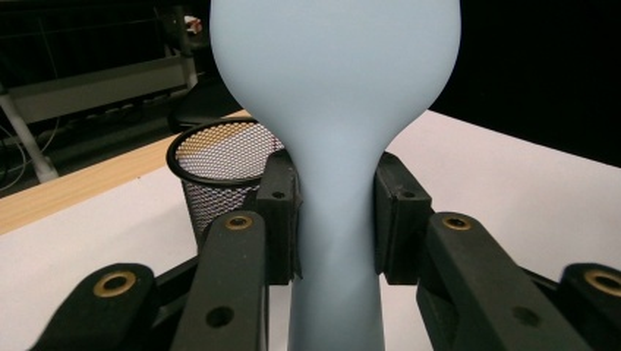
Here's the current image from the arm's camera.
Query: please estimate depth for point 583,259
Report lengths in metres. Round it.
Result: Approx. 0.27 meters
Query: Measure how much further back point 141,138 is relative to point 170,154. Report lengths in metres. Round it.
Result: Approx. 1.47 meters
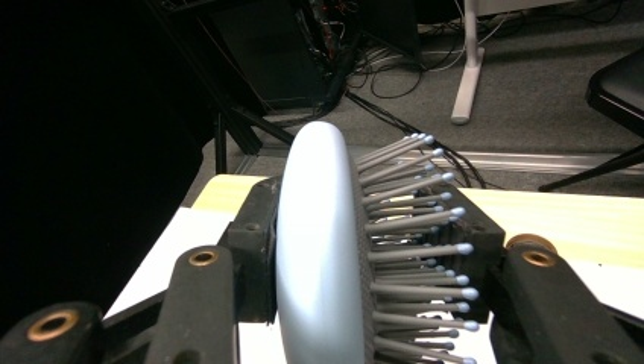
Query: please estimate depth for point 350,144
Report lengths in metres. Round it.
Result: Approx. 1.54 meters
Query: Measure how much further back point 281,69 is relative to point 149,314. Report lengths in metres. Round it.
Result: Approx. 1.50 meters
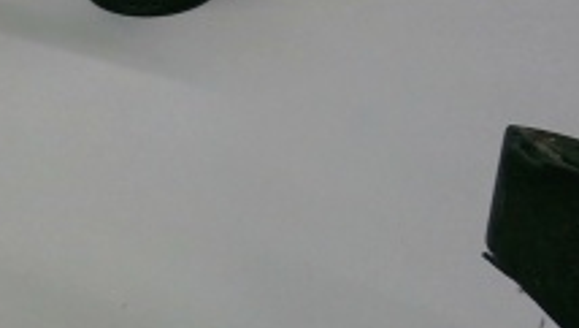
Query: please estimate depth for point 453,4
Report lengths in metres. Round it.
Result: Approx. 0.34 meters
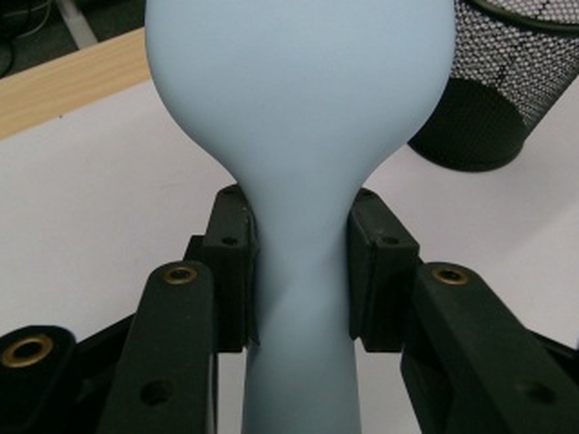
Query: please estimate depth for point 131,273
Report lengths in metres. Round it.
Result: Approx. 0.21 meters
